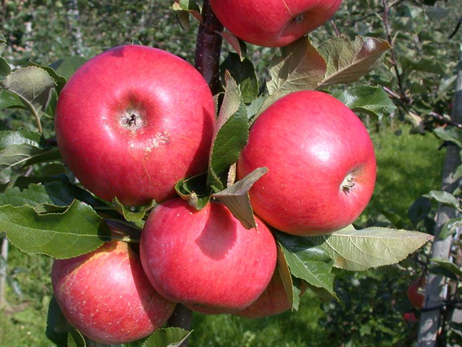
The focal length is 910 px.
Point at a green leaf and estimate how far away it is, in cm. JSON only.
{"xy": [51, 229], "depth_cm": 45.4}
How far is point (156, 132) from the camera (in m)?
0.450
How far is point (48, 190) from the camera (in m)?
0.485
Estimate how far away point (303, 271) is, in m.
0.468
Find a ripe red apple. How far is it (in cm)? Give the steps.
Position in the image: (135, 124)
Edge pixels: (66, 162), (206, 85)
Size in the image = sqrt((206 - 66)**2 + (162 - 85)**2) = 160 px
Physical size ~ 8.0 cm
Depth = focal length * physical size / size in the image = 910 * 8.0 / 160 = 45.5 cm
